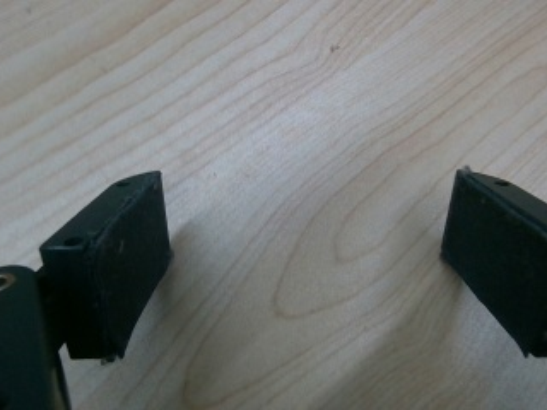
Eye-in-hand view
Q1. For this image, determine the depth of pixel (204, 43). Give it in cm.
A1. 14.8 cm

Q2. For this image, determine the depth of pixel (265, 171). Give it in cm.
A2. 12.8 cm

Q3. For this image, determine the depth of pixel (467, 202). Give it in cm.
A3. 9.1 cm

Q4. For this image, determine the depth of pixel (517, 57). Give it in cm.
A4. 14.4 cm

